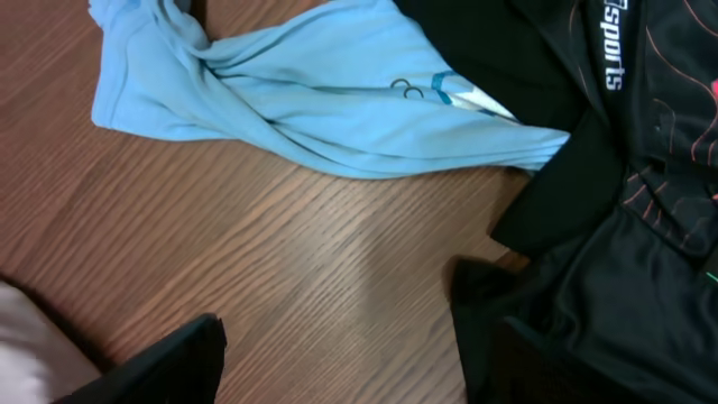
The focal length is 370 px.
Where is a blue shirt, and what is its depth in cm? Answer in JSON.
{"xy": [327, 102], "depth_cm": 27.5}
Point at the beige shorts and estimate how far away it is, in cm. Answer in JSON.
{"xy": [28, 348], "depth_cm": 30.5}
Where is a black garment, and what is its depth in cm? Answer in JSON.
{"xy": [606, 226], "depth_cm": 24.1}
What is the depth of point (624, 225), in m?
0.239
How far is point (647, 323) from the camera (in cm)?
24.7
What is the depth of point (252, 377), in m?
0.293
